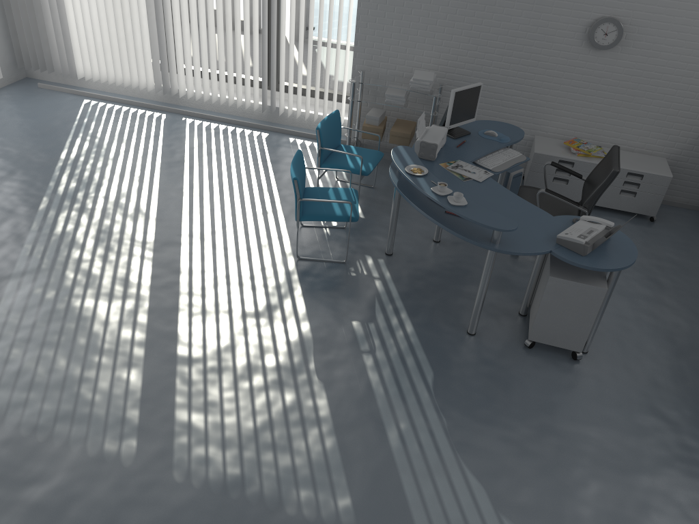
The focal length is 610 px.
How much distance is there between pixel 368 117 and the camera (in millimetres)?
5978

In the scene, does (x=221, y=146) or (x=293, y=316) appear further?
(x=221, y=146)

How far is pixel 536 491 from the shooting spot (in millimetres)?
3195

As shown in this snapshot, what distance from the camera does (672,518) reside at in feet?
10.3

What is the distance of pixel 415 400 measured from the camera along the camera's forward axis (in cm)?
365

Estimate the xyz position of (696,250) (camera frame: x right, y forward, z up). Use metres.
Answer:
(3.07, 5.36, 0.10)

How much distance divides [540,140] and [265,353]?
3.59 meters

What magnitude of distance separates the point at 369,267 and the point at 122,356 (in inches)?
76.1

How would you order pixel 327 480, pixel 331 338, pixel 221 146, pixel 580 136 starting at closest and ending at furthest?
pixel 327 480 → pixel 331 338 → pixel 580 136 → pixel 221 146

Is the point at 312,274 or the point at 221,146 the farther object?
the point at 221,146

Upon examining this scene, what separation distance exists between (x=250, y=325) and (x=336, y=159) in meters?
1.94

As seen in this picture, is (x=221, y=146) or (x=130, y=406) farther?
(x=221, y=146)

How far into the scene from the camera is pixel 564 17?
212 inches

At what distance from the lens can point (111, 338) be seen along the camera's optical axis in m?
3.87

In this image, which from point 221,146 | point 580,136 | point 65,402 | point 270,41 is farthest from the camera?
point 270,41

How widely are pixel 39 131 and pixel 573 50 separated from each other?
5330 millimetres

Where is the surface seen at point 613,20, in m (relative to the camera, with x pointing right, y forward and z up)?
(2.30, 5.27, 2.10)

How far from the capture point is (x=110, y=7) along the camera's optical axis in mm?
6612

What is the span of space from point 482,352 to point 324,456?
1357mm

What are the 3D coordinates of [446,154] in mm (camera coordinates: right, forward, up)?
(761, 4772, 847)

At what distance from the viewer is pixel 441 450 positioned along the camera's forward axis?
3362 mm

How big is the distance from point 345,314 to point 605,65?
345 centimetres

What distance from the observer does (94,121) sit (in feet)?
21.6
